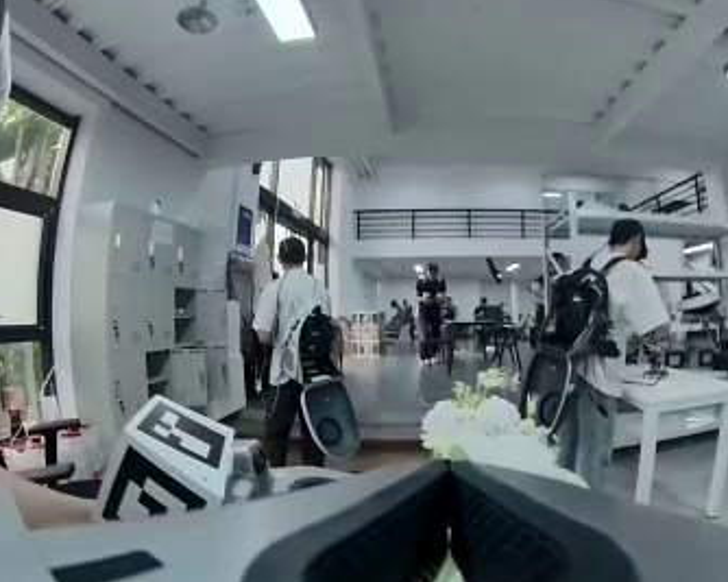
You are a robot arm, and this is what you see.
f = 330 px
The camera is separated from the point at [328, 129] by 284.9cm.
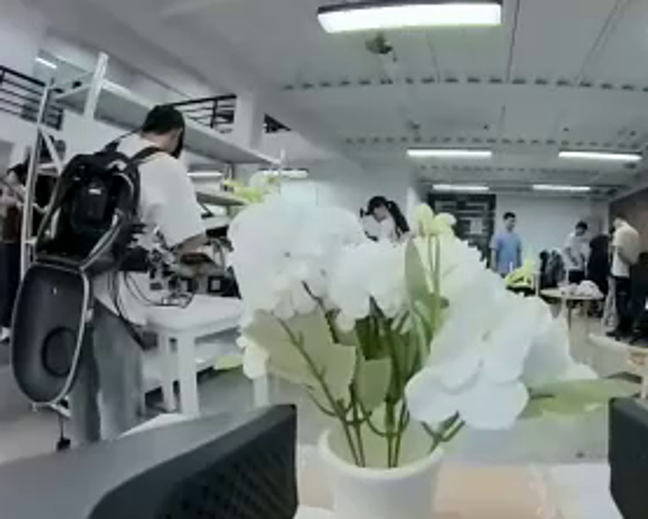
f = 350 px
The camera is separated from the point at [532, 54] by 249.9cm.
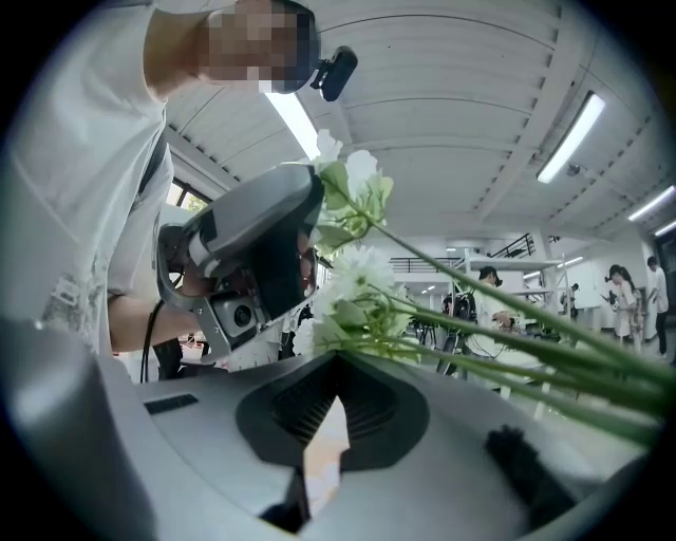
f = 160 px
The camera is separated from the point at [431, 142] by 130.1cm.
